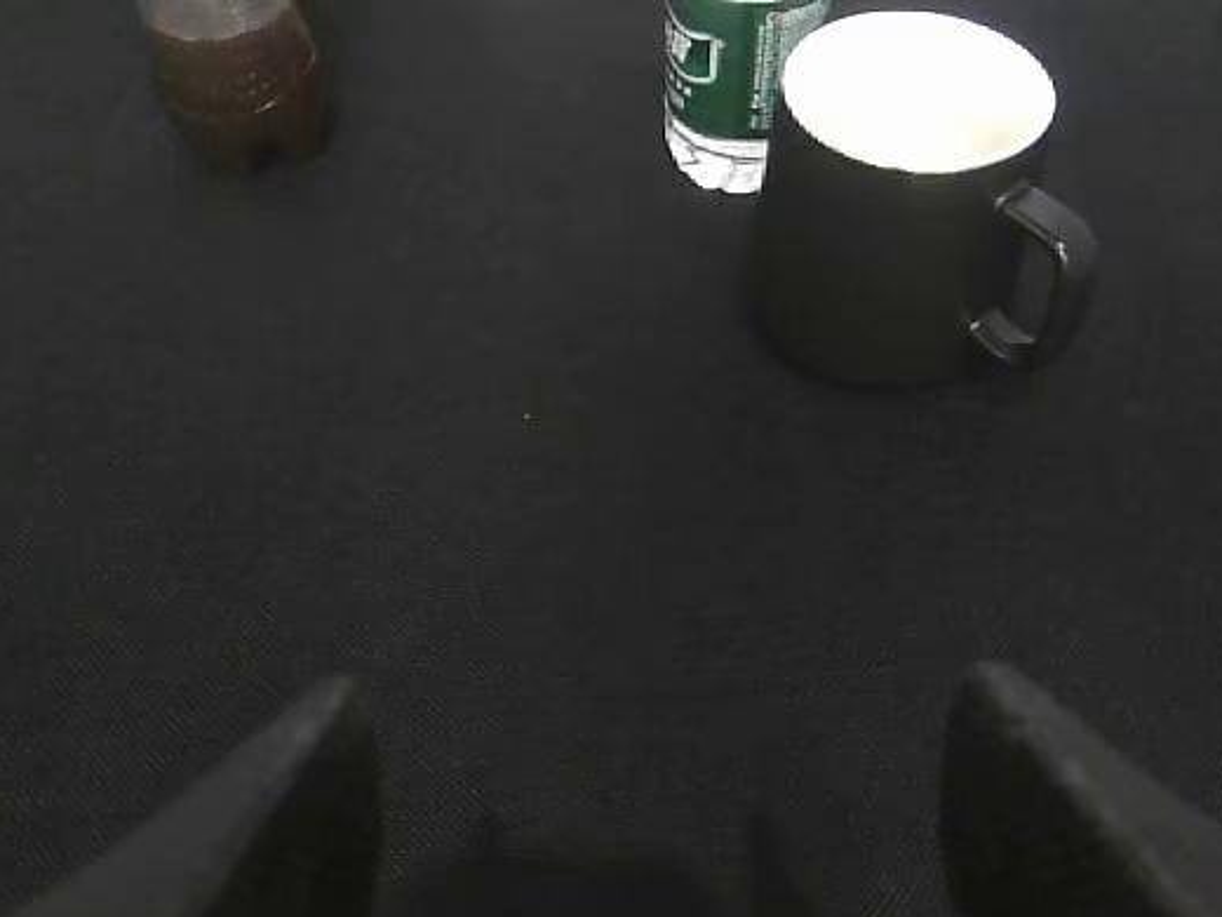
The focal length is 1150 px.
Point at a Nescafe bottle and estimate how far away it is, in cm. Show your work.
Location: (236, 59)
Edge pixels: (164, 93), (315, 58)
Size in pixels = √((315 − 164)² + (93 − 58)²) = 155 px
Real size ≈ 5.3 cm
Distance = focal length × real size ÷ size in pixels = 1150 × 5.3 ÷ 155 = 39.3 cm
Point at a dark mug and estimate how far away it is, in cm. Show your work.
Location: (903, 205)
Edge pixels: (760, 198), (1051, 198)
Size in pixels = 1051 − 760 = 291 px
Real size ≈ 8.2 cm
Distance = focal length × real size ÷ size in pixels = 1150 × 8.2 ÷ 291 = 32.4 cm
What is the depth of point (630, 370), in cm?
36.2
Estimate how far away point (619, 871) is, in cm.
26.9
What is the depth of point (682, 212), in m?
0.407
